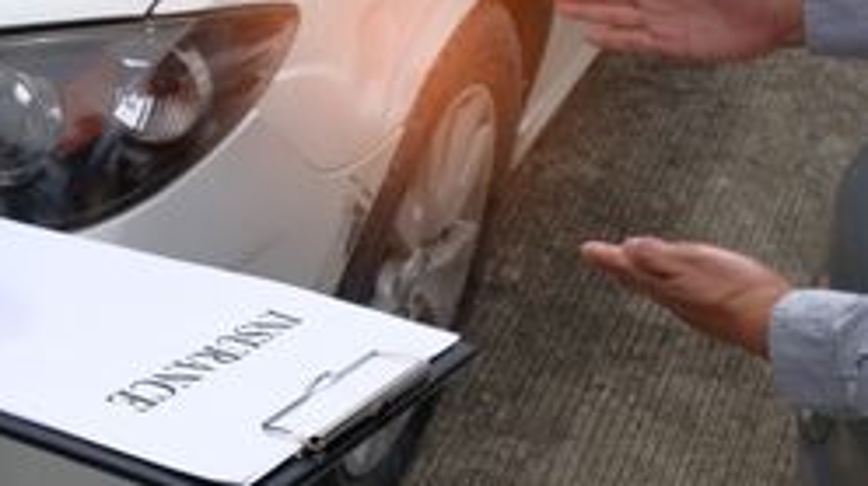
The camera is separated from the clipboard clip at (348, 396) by 1.181m.
